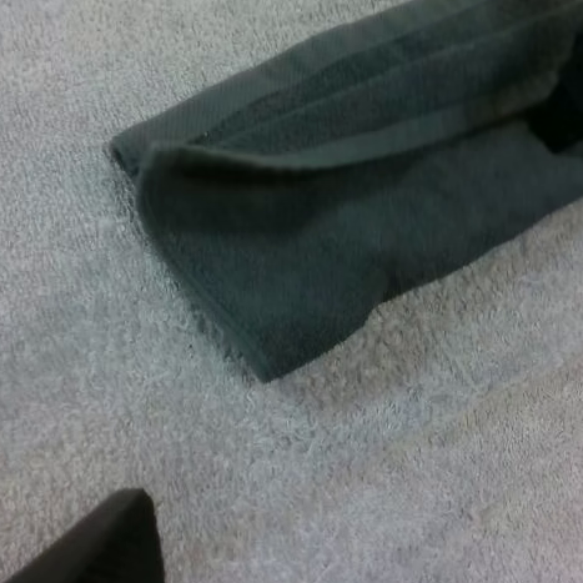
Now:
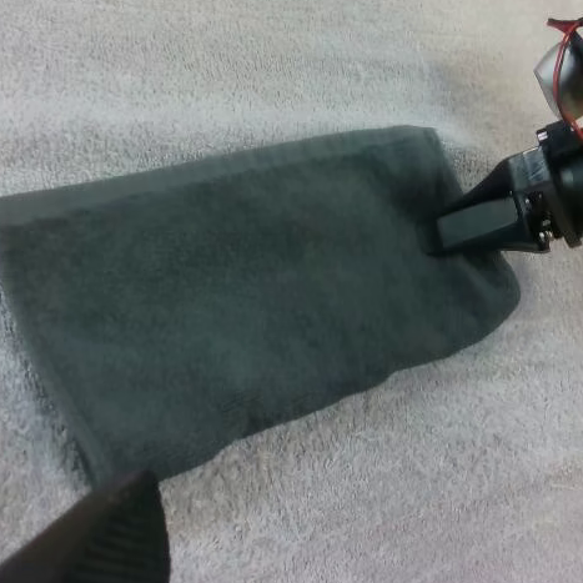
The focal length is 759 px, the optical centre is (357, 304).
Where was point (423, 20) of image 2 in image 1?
out of view
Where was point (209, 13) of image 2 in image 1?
out of view
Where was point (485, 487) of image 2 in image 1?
out of view
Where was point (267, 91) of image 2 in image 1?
out of view
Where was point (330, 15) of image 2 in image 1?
out of view
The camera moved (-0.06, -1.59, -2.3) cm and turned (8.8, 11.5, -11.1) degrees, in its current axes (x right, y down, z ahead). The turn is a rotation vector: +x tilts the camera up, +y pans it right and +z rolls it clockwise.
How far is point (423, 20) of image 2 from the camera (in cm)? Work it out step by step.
Same point in image 1: out of view, so can't triangulate
Estimated depth ≈ 55.8 cm
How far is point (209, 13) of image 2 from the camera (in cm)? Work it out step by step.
Same point in image 1: out of view, so can't triangulate
Estimated depth ≈ 44.4 cm
